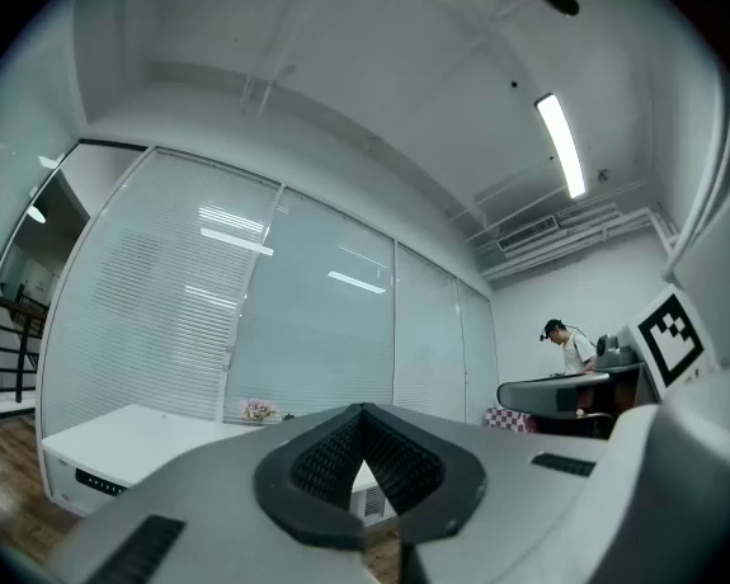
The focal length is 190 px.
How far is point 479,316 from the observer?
2.55 metres

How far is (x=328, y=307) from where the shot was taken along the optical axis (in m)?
1.24

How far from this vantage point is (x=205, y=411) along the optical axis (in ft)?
2.11

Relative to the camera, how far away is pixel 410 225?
82.69 inches

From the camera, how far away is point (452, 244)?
103.77 inches

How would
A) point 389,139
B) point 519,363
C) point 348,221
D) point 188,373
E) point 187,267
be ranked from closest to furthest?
point 188,373 < point 187,267 < point 348,221 < point 389,139 < point 519,363

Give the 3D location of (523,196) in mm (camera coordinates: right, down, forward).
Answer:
(2247, -1396, 2161)

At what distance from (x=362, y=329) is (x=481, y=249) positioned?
2.96 meters

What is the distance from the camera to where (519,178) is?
76.66 inches

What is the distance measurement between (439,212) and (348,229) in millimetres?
1872

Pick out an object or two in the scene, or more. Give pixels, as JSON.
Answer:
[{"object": "desk", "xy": [127, 442]}, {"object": "person", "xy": [571, 347]}]

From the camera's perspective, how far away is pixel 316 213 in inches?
56.74

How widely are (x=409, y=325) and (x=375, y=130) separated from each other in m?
2.07

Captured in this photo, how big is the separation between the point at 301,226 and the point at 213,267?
657mm

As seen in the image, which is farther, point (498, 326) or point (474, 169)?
point (498, 326)

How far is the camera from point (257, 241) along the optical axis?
3.570ft

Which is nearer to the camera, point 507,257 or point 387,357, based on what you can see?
point 387,357

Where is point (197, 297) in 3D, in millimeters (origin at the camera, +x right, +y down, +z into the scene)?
(-868, 16, 802)
